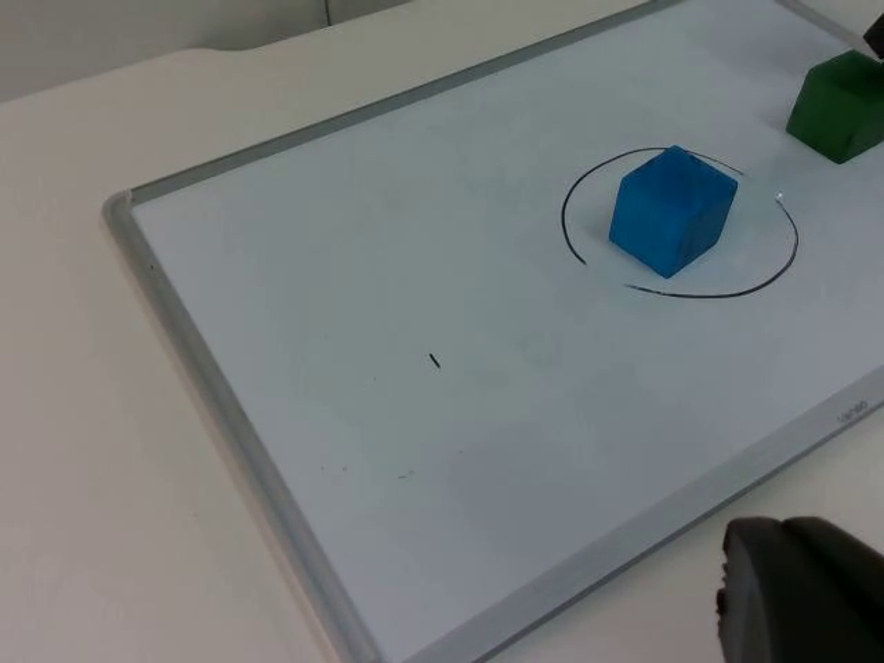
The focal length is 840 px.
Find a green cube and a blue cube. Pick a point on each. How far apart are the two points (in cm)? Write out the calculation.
Green cube: pixel (839, 105), depth ≈ 56.9 cm
Blue cube: pixel (673, 209), depth ≈ 48.8 cm
Offset across the image ≈ 15.4 cm
Depth offset = 56.9 − 48.8 = 8.1 cm
Straight-line distance = √(offset across the image² + depth offset²) = √(15.4² + 8.1²) = 17.4 cm
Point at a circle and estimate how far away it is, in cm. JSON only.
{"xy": [580, 250], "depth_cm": 53.8}
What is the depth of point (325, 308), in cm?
51.0
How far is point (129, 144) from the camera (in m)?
0.617
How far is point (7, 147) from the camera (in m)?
0.616
